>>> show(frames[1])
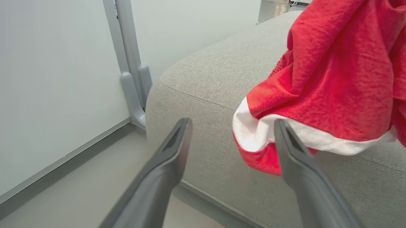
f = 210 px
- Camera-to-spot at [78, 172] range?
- 680 millimetres
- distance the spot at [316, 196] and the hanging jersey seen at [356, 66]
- 150 millimetres
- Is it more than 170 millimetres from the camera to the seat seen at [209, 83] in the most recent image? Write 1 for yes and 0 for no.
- 1
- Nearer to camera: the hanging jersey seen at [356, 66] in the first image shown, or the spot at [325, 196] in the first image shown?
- the spot at [325, 196] in the first image shown
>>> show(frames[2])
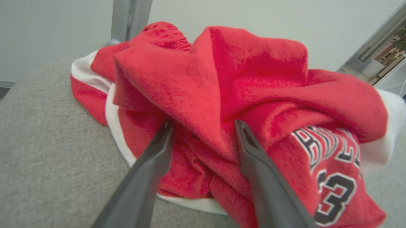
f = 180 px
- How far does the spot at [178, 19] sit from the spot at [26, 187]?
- 486 millimetres
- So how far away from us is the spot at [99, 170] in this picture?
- 105 millimetres
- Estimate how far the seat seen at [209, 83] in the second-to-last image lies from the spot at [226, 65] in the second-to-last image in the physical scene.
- 66 millimetres
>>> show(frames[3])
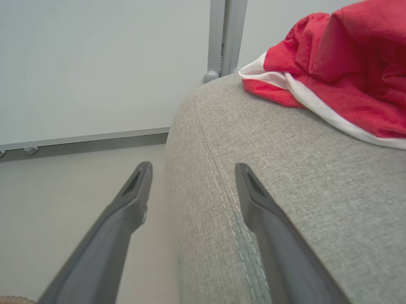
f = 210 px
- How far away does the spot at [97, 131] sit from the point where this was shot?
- 591 millimetres
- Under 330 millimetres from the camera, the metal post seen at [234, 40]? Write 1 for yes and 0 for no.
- 0
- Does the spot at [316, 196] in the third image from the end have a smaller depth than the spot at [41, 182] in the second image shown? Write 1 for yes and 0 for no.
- 1
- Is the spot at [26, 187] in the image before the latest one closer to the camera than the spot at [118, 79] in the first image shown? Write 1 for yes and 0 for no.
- 1
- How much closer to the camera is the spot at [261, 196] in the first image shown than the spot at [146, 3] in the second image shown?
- 66 millimetres
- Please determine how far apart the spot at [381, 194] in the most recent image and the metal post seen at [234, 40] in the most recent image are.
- 502 millimetres
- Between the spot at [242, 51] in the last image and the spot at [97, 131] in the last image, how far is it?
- 455 millimetres
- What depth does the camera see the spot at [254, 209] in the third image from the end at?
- 389 millimetres
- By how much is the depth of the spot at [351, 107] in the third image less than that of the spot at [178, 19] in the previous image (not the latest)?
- 321 millimetres
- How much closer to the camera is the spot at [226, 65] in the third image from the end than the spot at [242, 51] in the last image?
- 101 millimetres
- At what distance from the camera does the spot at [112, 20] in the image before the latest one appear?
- 422 millimetres
